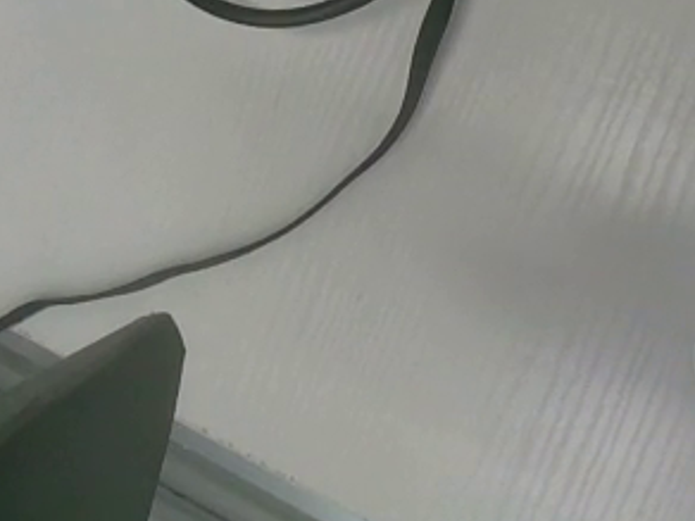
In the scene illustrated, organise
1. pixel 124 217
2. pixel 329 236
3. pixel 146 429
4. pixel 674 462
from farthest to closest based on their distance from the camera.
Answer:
pixel 124 217 → pixel 329 236 → pixel 674 462 → pixel 146 429

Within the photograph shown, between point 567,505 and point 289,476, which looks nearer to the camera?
point 567,505

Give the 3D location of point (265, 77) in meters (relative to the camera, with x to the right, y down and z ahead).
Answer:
(-0.027, -0.064, 0.317)

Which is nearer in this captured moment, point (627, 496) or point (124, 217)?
point (627, 496)

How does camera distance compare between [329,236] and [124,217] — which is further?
[124,217]

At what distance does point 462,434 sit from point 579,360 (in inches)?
1.84

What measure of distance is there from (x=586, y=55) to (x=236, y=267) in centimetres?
14.0

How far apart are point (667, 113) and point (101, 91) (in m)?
0.200

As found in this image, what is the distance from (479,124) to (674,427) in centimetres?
11.3

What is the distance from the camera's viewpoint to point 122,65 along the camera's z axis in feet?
1.108

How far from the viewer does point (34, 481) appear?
10.4 centimetres

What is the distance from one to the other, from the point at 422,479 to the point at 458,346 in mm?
48

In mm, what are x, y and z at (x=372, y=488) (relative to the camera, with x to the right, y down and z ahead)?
(9, 77, 319)

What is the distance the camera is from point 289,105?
1.033ft

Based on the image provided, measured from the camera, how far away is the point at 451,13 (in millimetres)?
289

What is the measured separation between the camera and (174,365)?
0.508 feet

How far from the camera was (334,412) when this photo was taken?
1.053 feet

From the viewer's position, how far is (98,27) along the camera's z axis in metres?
0.340

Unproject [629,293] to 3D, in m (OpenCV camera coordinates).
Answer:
(0.088, 0.009, 0.280)

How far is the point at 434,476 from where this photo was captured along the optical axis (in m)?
0.310

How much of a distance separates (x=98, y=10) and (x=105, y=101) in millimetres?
32

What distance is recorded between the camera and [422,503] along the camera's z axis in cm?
31.3

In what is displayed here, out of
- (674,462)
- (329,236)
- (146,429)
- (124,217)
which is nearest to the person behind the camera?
(146,429)
